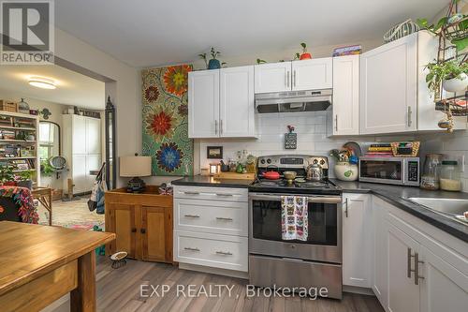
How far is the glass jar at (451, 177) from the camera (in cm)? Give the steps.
Edge pixels: (450, 159), (450, 191)
True size ≈ 25.1 cm
Size in the image = 191 - 159 = 32 px
Focal length ≈ 210 px
Distance from the camera = focal length · true size / size in the image = 210 · 25.1 / 32 = 164.7 cm
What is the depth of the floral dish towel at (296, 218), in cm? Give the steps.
Edge pixels: (294, 195), (294, 240)
True size ≈ 38.0 cm
Size in the image = 240 - 195 = 45 px
Distance from the camera = focal length · true size / size in the image = 210 · 38.0 / 45 = 177.3 cm
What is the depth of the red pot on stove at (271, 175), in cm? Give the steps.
Edge pixels: (263, 175), (280, 175)
True size ≈ 18.8 cm
Size in the image = 280 - 263 = 17 px
Distance from the camera = focal length · true size / size in the image = 210 · 18.8 / 17 = 232.2 cm
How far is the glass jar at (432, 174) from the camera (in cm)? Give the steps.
Edge pixels: (433, 153), (429, 189)
True size ≈ 30.3 cm
Size in the image = √((433 - 429)² + (189 - 153)²) = 36 px
Distance from the camera = focal length · true size / size in the image = 210 · 30.3 / 36 = 176.8 cm
